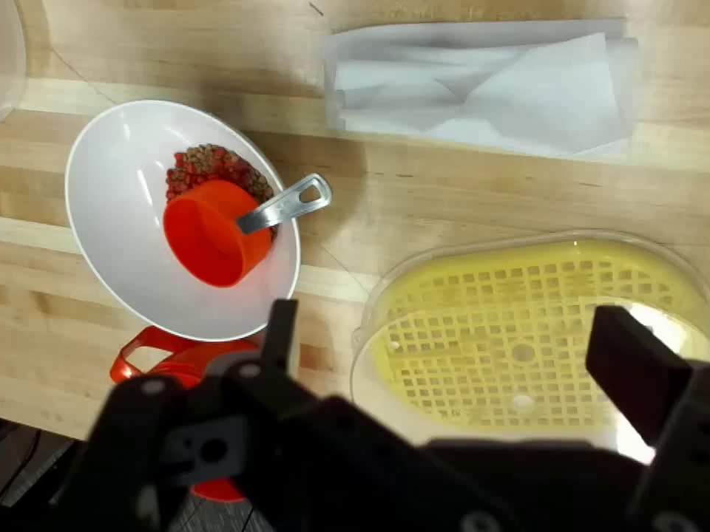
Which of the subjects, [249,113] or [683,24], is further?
[249,113]

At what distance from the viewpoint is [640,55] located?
1.017 feet

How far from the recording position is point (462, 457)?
9.3 centimetres

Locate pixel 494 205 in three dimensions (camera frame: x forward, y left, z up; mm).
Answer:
(372, -95, 42)

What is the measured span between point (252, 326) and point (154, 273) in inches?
3.89

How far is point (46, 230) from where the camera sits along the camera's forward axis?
502 millimetres

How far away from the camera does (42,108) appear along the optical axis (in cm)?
44.0

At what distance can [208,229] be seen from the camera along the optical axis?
41.1cm

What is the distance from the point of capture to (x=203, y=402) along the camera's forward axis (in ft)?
0.365

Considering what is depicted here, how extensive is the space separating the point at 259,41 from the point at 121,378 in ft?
0.947

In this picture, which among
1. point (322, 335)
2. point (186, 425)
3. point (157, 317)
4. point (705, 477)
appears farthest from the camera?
point (322, 335)

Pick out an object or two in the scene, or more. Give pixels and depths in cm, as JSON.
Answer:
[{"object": "towel", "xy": [482, 92], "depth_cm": 31.9}, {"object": "yellow grid container", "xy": [526, 347], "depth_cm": 39.0}, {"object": "white bowl", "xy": [119, 199], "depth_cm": 40.4}, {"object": "red measuring cup", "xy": [211, 237], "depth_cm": 41.5}]

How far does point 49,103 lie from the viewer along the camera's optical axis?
43.6 cm

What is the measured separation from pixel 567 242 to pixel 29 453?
2139 millimetres

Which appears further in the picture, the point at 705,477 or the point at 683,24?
the point at 683,24

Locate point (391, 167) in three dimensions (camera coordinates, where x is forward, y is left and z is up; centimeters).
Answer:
(38.0, -2.5, 6.9)

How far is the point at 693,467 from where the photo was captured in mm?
83

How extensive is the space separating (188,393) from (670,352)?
11.1cm
